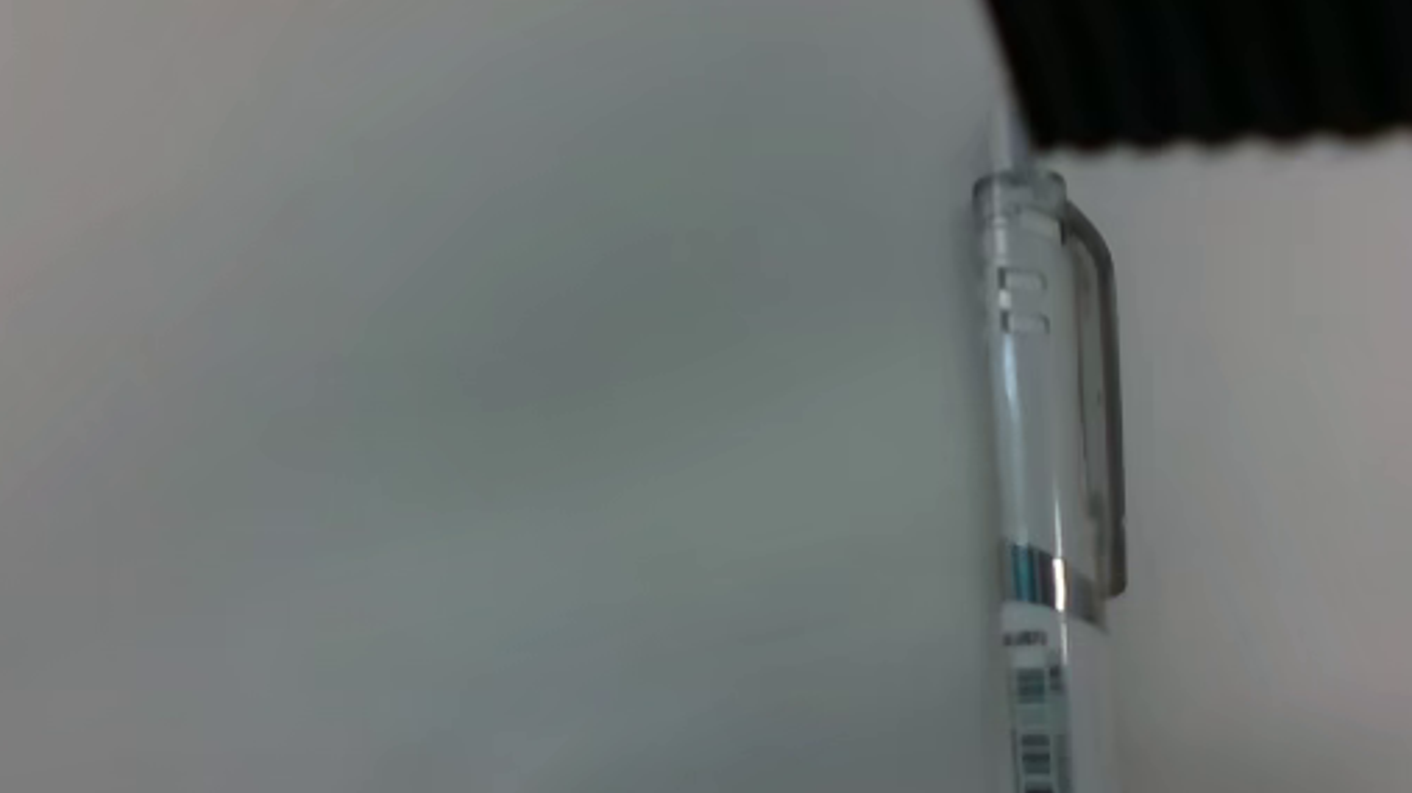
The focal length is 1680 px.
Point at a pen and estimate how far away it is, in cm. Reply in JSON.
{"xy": [1045, 260], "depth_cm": 19.8}
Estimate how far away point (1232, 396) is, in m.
0.194
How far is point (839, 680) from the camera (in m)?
0.193
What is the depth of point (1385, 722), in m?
0.189
